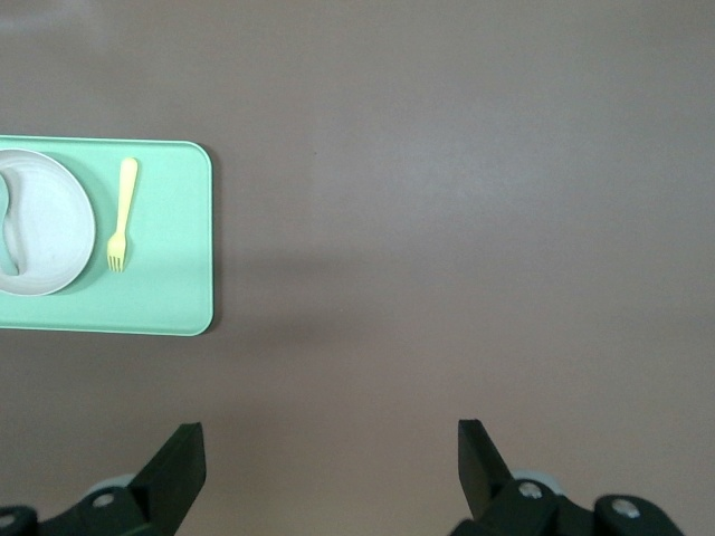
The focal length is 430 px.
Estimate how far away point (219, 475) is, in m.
0.64
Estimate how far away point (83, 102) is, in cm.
57.5
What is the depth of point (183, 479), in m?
0.13
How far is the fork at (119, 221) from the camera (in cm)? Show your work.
Real span ≈ 15.7 cm
Edge pixels: (113, 270), (129, 158)
Span in the image = √((129 − 113)² + (270 − 158)²) = 113 px
Depth = focal length × real span ÷ span in the image = 430 × 15.7 ÷ 113 = 59.7 cm
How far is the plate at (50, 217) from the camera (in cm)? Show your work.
Real span ≈ 18.8 cm
Edge pixels: (47, 156), (47, 294)
Span in the image = 294 − 156 = 138 px
Depth = focal length × real span ÷ span in the image = 430 × 18.8 ÷ 138 = 58.6 cm
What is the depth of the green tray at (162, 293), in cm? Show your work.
Real span ≈ 26.5 cm
Edge pixels: (106, 140), (106, 331)
Span in the image = 331 − 140 = 191 px
Depth = focal length × real span ÷ span in the image = 430 × 26.5 ÷ 191 = 59.7 cm
